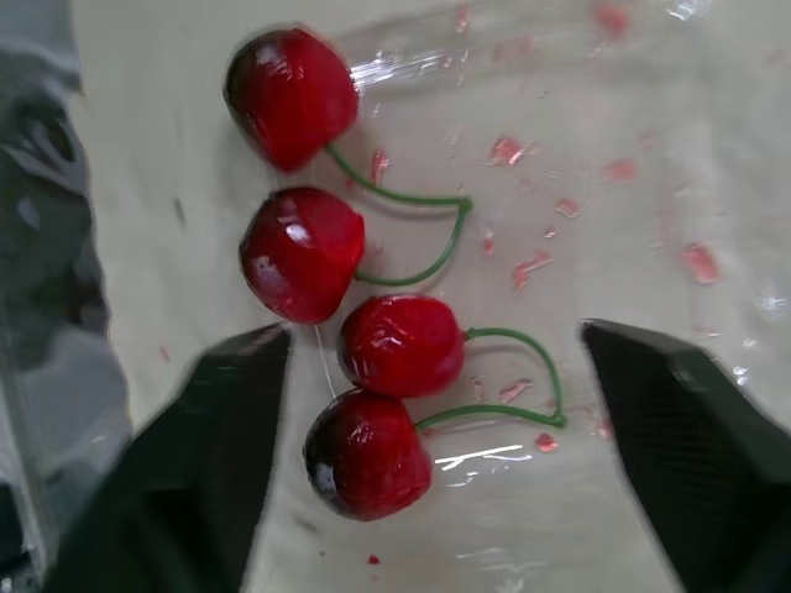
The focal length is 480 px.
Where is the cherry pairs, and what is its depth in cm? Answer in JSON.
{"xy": [403, 346], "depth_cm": 11.3}
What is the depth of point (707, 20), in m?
0.123
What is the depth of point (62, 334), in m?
0.139
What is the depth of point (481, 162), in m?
0.133
